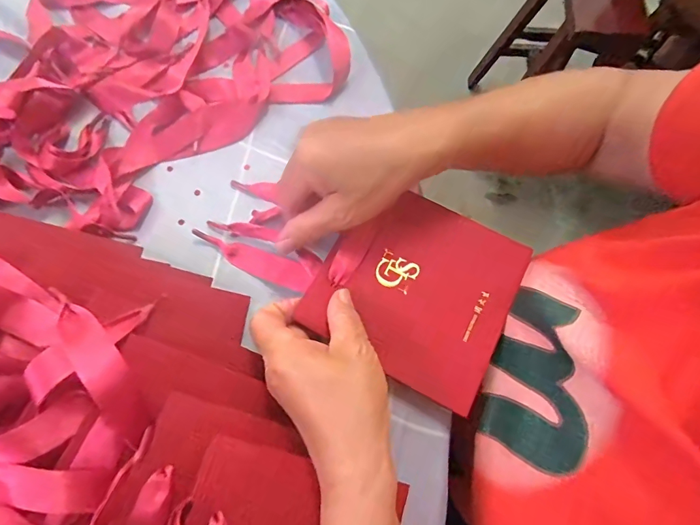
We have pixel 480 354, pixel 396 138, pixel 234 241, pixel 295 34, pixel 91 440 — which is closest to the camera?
pixel 91 440

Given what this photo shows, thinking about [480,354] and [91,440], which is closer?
[91,440]

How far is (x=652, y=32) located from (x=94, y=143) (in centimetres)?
132.1

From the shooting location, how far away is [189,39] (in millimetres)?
387

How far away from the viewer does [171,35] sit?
1.259 feet

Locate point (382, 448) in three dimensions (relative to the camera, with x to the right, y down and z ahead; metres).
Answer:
(0.018, 0.101, 0.217)

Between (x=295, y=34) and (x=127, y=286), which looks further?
(x=295, y=34)

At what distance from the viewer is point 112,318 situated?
23.5 cm

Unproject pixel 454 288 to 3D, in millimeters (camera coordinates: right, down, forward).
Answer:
(79, 20, 301)

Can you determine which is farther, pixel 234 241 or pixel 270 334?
pixel 234 241

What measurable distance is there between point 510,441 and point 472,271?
0.392ft

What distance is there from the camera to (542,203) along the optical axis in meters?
0.52

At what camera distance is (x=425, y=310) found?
0.29 meters

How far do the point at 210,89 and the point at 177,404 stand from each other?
0.909ft

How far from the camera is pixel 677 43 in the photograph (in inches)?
41.61

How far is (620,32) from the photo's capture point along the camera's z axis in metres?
1.05

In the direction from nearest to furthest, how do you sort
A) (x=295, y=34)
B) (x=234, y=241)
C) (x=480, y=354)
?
(x=480, y=354), (x=234, y=241), (x=295, y=34)

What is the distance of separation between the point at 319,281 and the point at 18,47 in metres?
0.38

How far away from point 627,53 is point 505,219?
0.97 meters

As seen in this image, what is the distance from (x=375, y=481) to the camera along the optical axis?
0.680 feet

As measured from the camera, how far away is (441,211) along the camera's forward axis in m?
0.32

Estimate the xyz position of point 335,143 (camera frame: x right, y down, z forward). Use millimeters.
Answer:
(-9, -76, 257)

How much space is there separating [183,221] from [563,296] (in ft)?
0.97
